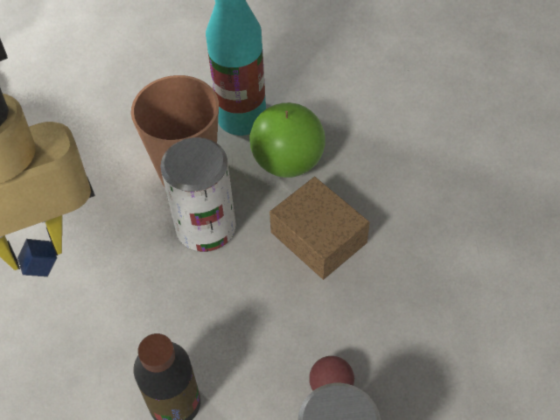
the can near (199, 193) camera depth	79 cm.
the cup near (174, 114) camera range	91 cm.
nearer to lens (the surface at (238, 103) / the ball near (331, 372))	The ball near (331, 372).
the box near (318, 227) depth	84 cm.
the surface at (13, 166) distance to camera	57 cm.
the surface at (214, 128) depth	85 cm.
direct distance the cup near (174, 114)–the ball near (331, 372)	34 cm.
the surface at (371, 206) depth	91 cm.
